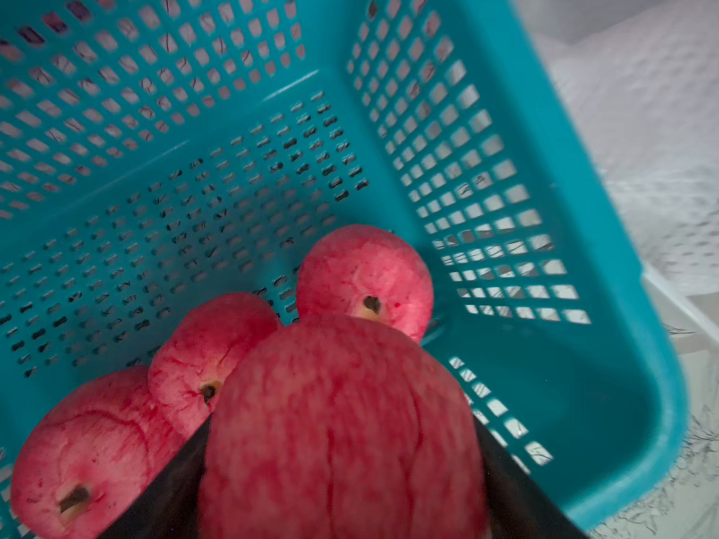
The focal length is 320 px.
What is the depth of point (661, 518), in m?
0.215
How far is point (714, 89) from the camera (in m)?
0.130
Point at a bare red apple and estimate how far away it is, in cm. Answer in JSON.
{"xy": [341, 451], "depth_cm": 5.9}
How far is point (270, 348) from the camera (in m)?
0.075
